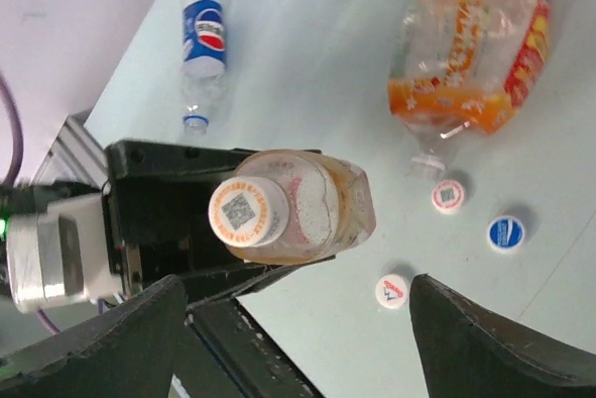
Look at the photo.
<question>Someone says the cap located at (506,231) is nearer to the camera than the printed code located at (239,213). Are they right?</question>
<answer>No.</answer>
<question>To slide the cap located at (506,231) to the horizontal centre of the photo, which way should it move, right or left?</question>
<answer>Left.</answer>
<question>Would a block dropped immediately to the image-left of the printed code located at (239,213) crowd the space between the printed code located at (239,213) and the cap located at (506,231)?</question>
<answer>No.</answer>
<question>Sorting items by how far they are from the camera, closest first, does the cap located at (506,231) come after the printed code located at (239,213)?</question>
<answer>Yes.</answer>
